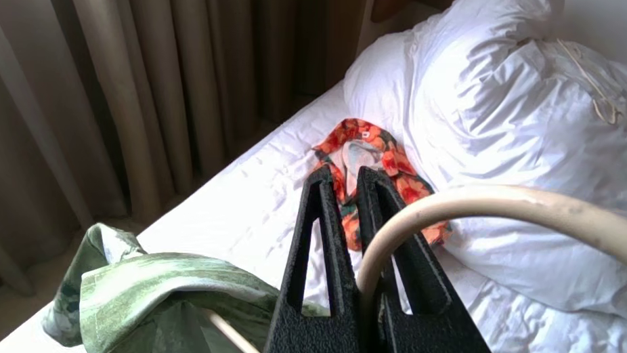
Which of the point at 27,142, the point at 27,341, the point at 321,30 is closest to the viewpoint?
the point at 27,341

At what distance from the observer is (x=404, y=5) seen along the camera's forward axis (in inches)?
61.43

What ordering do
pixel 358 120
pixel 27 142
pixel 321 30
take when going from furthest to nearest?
1. pixel 321 30
2. pixel 27 142
3. pixel 358 120

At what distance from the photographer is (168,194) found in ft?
6.145

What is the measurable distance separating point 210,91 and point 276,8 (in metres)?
0.469

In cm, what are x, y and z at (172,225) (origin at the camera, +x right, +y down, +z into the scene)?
(-33.1, 11.6, 101.3)

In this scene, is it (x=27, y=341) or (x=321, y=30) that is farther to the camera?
(x=321, y=30)

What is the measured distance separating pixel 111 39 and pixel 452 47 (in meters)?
1.085

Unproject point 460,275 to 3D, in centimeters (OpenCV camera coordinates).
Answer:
(33.0, 22.3, 97.0)

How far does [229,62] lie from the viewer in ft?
6.154

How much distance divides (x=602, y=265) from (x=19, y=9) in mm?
1738

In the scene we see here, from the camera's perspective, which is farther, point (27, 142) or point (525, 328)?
point (27, 142)

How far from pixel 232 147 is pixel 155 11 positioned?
706 mm

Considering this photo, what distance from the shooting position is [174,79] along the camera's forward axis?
5.493 ft

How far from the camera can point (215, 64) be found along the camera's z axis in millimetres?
1785

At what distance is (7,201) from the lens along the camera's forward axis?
1.614 m

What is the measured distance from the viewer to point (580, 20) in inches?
47.42

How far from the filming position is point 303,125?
1.319m

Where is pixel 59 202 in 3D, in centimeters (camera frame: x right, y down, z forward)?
(-105.8, 11.0, 179.9)

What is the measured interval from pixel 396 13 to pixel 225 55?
2.399 feet

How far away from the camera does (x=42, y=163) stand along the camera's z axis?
1.658 meters

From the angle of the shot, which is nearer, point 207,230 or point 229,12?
point 207,230

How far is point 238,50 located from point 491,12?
115.4cm
